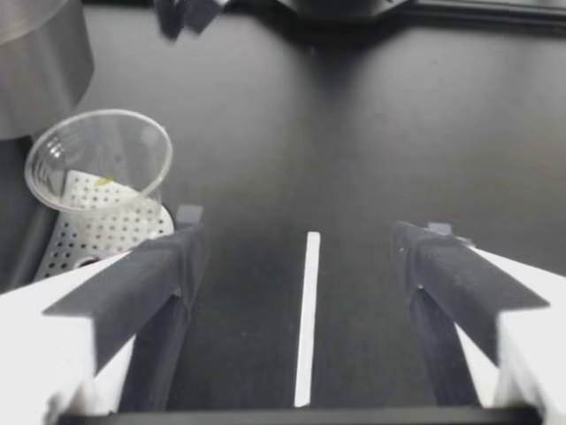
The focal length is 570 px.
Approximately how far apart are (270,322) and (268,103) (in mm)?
236

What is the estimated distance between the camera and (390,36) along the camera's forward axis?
0.630 m

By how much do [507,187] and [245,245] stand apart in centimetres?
23.7

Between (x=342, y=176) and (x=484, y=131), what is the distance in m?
0.152

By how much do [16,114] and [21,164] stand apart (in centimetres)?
15.9

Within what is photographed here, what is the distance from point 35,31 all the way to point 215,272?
9.46 inches

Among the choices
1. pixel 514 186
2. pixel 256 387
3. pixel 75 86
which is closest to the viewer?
pixel 75 86

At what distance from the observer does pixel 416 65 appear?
600mm

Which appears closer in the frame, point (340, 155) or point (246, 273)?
point (246, 273)

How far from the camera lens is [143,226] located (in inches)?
16.48

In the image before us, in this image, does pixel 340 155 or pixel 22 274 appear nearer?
pixel 22 274

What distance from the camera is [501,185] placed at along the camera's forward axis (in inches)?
19.70

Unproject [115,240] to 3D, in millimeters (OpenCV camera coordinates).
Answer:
(-136, 23, 415)

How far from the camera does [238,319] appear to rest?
1.352ft

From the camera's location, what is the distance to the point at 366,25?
0.640 meters

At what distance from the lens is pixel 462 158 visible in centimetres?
51.9

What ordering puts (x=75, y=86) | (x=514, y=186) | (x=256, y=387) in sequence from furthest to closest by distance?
(x=514, y=186) → (x=256, y=387) → (x=75, y=86)

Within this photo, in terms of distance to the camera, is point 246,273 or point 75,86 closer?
point 75,86

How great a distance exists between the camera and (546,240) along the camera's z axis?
0.465 m

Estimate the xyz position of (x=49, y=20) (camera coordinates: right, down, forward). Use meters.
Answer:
(-0.106, -0.080, 0.238)

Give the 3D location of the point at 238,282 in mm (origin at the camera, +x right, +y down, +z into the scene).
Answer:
(-47, 55, 431)

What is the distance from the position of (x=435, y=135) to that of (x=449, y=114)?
0.034 m

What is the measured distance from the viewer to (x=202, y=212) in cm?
47.0
